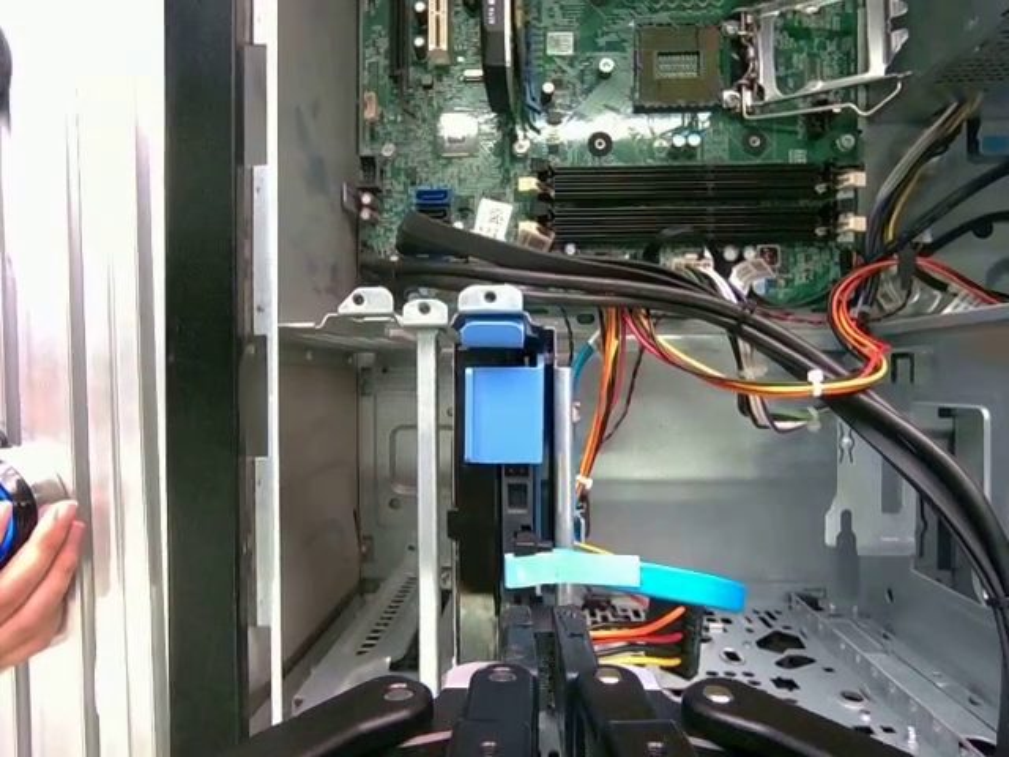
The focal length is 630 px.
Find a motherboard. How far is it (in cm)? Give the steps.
Position in the image: (576, 126)
Edges: (360, 152), (860, 152)
Span in pixels = 860 − 360 = 500 px
True span ≈ 24.6 cm
Distance from the camera = focal length × true span ÷ span in pixels = 630 × 24.6 ÷ 500 = 31.0 cm
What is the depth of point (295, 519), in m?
0.232
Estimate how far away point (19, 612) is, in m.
0.314
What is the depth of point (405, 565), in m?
0.325
